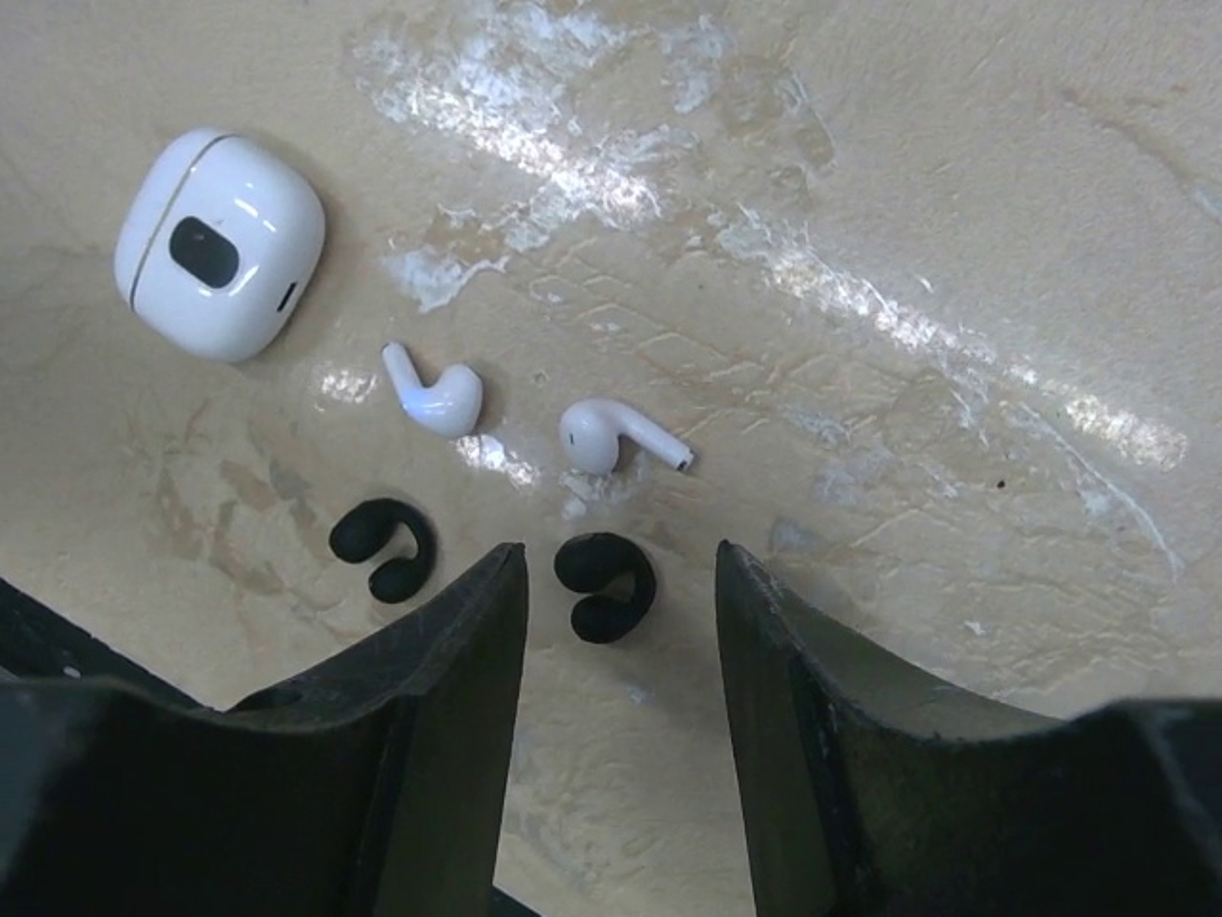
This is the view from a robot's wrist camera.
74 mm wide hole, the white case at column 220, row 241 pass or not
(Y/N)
Y
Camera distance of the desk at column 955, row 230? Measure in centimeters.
16.5 cm
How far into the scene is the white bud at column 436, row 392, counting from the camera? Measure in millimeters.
180 mm
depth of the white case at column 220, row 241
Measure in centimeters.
17.6 cm
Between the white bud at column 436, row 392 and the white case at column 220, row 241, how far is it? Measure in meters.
0.062 m
